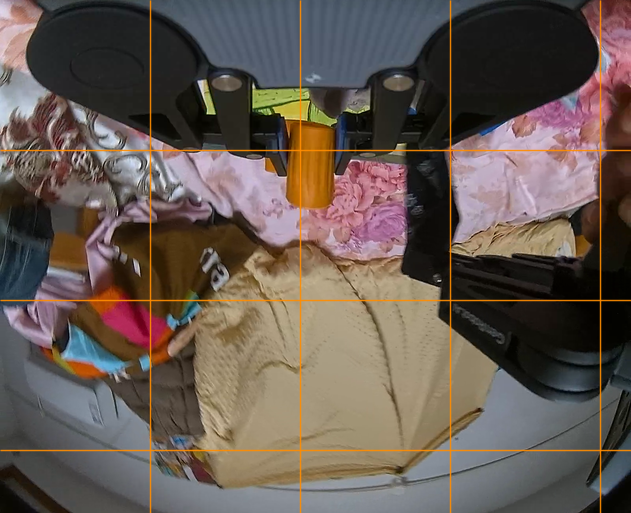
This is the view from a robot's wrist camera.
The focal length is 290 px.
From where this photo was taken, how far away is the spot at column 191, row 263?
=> 54 cm
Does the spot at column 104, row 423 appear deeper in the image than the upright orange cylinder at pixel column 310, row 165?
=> yes
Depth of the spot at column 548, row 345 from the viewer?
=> 6 cm
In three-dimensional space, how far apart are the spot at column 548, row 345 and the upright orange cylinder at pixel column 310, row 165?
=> 12 cm
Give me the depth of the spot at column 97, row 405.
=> 102 cm
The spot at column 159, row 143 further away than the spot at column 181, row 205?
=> no
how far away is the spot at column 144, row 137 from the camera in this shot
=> 32 cm
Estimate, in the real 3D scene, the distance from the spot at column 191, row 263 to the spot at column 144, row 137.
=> 28 cm
